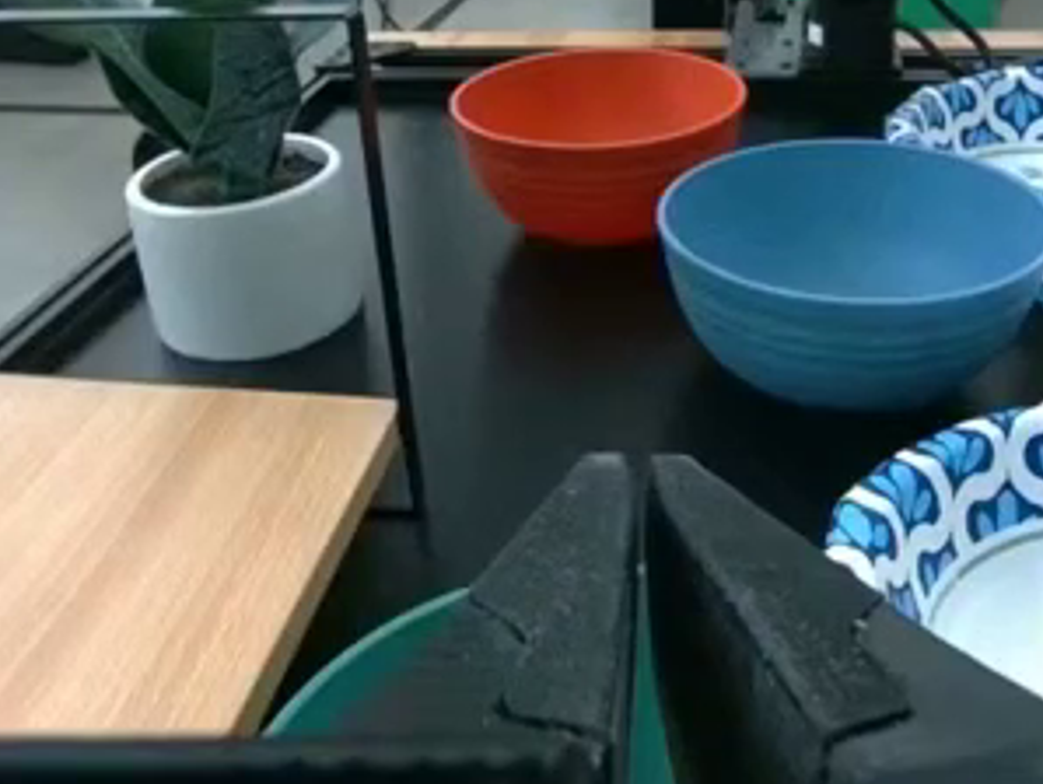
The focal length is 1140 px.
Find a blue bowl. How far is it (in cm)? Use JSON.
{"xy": [855, 246], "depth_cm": 48.9}
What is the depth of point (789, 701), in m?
0.063
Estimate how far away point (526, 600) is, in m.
0.075
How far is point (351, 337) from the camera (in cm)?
51.6
